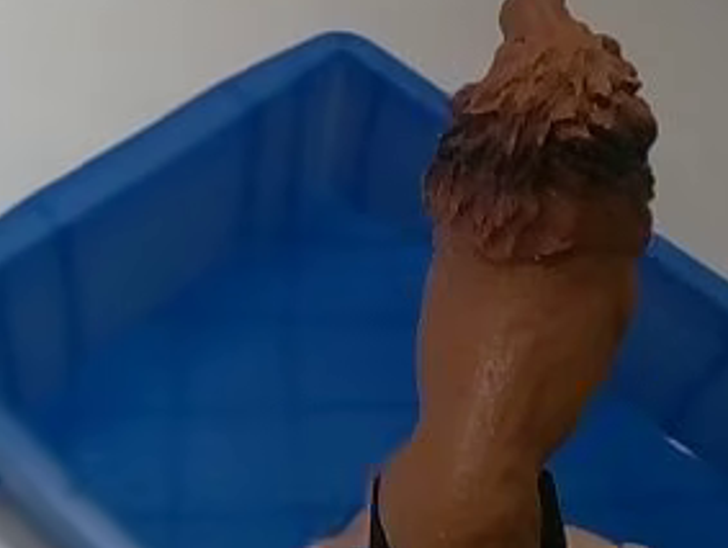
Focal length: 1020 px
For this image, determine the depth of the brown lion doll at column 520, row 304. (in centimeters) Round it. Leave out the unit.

15

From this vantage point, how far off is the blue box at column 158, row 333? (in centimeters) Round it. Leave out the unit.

33

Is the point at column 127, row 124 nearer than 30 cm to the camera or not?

nope

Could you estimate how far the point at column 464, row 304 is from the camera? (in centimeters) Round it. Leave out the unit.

16

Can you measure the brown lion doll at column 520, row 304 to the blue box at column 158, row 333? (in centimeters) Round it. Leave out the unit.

20

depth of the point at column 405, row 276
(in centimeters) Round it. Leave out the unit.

36

